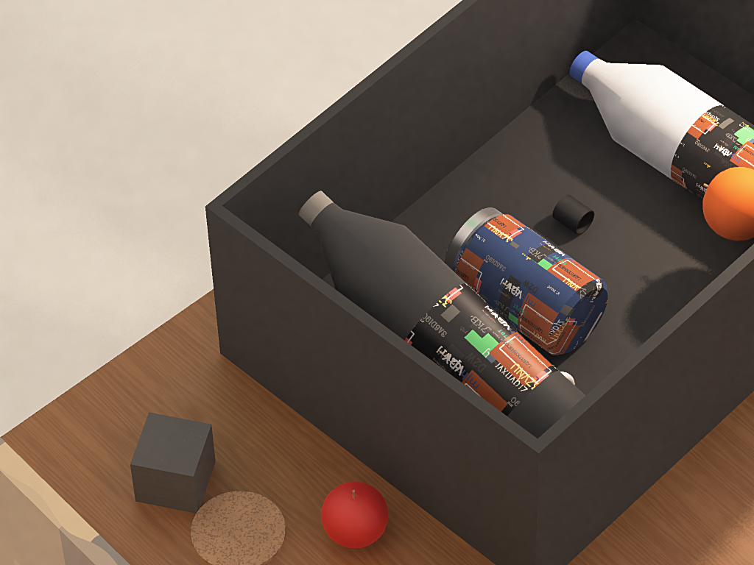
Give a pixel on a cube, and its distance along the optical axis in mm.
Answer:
(173, 463), 2947 mm

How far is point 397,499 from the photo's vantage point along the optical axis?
298.9cm

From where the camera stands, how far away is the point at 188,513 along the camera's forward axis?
298.4 cm

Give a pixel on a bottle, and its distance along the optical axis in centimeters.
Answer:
[667, 121], 315.2 centimeters

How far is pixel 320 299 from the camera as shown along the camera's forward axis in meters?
2.870

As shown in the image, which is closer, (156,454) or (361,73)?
(156,454)

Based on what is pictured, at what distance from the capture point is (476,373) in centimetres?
287.0

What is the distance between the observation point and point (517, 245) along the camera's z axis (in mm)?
3057

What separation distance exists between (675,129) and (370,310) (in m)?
0.417

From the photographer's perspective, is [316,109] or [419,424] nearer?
[419,424]

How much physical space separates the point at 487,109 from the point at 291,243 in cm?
27.5

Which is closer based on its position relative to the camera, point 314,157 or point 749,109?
point 314,157

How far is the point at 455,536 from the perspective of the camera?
2.962 metres

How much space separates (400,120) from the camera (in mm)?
3087

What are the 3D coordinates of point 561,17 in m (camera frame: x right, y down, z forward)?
(0.182, -0.262, 3.220)

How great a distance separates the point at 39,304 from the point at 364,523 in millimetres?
1405

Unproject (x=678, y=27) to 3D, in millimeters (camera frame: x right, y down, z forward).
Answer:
(305, -258, 3299)

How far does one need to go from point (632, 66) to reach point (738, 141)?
145 millimetres

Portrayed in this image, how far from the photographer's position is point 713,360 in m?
2.934
